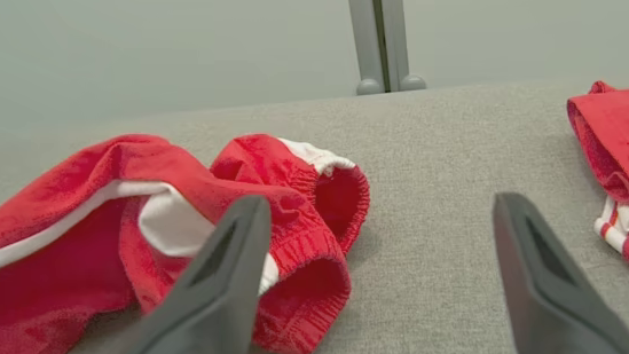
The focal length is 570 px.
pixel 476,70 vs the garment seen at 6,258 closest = the garment seen at 6,258
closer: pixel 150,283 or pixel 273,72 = pixel 150,283
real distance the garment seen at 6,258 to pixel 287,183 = 13 cm
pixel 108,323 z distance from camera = 30 cm
